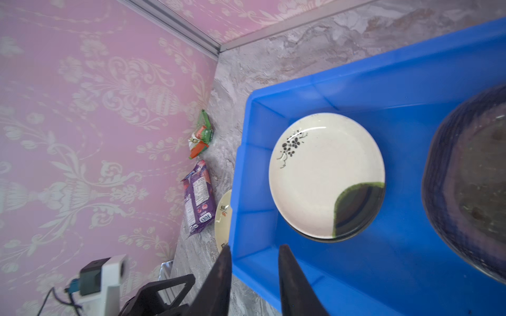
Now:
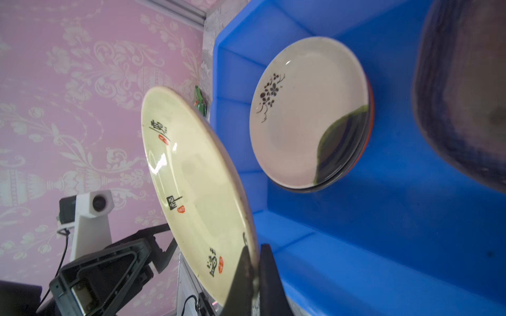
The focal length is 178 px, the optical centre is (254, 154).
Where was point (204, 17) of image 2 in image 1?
[218, 48]
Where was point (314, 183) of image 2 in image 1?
[332, 236]
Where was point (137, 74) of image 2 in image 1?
[147, 91]
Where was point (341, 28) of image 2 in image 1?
[359, 109]
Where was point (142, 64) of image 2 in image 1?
[154, 82]
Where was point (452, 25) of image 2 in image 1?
[449, 144]
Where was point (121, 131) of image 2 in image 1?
[121, 145]
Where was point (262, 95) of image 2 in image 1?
[284, 145]
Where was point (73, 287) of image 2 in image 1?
moved
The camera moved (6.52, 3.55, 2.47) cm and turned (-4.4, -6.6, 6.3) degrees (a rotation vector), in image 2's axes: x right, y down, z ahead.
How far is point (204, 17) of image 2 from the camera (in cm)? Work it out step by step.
In image 1: (218, 48)
Lens distortion: small, but non-square pixels can throw off triangulation
Depth ≈ 54.9 cm
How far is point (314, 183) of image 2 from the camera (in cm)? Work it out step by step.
In image 1: (332, 236)
Lens distortion: small
Without the rotation = (332, 236) rotated by (4.4, 6.6, -6.3) degrees = (363, 214)
Parallax in x = 363 - 314 = 49 px
Pixels from centre = 363 - 254 = 109 px
Depth = (focal length · move right - pixels from centre · move ahead) / parallax = (178 · 6.52 - 109 · 2.47) / 49 = (1160.56 - 269.23) / 49 = 891.33 / 49 = 18.2 cm
